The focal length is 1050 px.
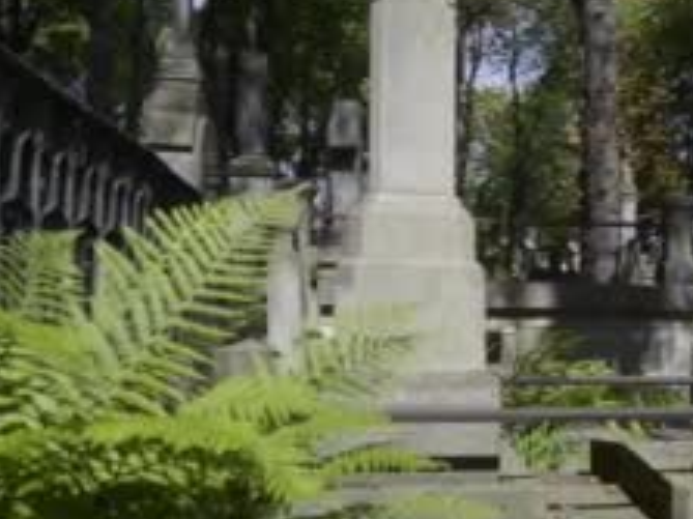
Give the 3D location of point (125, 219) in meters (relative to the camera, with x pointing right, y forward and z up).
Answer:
(-1.09, 5.76, 0.20)

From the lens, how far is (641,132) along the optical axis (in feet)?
109

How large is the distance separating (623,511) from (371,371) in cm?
200

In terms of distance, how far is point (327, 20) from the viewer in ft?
90.2

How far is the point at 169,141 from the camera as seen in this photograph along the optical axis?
10.6 m

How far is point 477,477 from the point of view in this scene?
13.1 ft

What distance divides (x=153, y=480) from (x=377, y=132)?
3725mm

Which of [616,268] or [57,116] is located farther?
[616,268]

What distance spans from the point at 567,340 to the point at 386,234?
18.6 ft

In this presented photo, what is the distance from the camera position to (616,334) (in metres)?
11.9

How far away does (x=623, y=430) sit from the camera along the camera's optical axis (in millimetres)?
7155

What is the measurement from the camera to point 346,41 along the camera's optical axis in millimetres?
29735

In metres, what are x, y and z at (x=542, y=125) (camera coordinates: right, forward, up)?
(8.43, 44.90, 5.77)

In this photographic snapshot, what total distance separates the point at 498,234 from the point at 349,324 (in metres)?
39.4

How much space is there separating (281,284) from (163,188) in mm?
1132

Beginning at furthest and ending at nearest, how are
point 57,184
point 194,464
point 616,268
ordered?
1. point 616,268
2. point 57,184
3. point 194,464

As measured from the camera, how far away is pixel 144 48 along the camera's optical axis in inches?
886

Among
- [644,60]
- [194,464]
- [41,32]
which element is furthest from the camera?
[644,60]

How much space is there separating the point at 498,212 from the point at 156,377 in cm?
4817

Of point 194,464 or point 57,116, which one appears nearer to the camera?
point 194,464

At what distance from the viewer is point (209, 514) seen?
2.37 meters

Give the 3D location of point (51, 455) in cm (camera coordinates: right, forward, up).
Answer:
(-58, 227, -40)

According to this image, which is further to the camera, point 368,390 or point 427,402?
point 427,402
